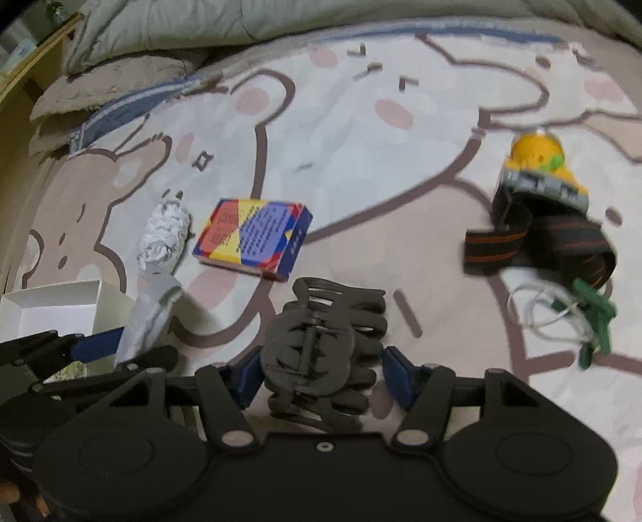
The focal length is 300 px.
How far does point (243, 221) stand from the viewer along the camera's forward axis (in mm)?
235

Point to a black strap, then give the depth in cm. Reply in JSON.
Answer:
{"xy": [541, 212], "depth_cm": 16.0}

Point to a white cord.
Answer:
(580, 320)

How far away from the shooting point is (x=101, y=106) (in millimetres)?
389

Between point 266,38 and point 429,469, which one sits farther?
point 266,38

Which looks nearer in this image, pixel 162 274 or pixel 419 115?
pixel 162 274

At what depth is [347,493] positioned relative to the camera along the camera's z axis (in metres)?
0.043

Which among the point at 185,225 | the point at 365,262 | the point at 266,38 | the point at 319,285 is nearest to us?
the point at 319,285

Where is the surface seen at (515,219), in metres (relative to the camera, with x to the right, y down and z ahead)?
(0.125, -0.040, 0.168)

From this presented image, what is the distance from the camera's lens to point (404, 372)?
0.356ft

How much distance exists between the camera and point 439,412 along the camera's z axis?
65 mm

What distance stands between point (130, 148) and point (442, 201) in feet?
1.486

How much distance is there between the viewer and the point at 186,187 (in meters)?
0.301

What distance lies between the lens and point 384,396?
0.170 m

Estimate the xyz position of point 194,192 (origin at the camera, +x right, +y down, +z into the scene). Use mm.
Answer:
(-143, -95, 293)

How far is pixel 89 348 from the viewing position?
0.534 ft

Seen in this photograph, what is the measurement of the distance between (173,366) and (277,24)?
22.12 inches

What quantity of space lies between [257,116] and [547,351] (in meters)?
0.353

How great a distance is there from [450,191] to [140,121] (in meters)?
0.487
